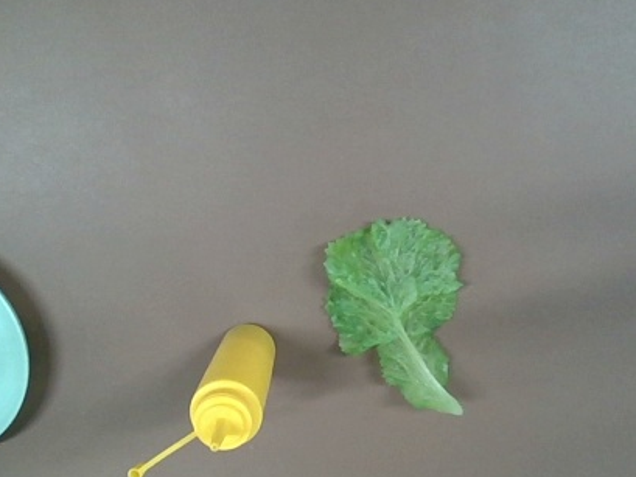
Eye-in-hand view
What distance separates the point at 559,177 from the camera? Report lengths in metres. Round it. 0.49 metres.
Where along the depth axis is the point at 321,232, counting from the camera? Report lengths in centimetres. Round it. 50 centimetres.
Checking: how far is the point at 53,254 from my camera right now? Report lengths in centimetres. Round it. 51 centimetres.
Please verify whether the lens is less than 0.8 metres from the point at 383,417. Yes.
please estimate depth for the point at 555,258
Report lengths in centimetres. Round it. 50 centimetres.
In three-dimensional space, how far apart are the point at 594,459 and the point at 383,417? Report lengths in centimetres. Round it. 19 centimetres.
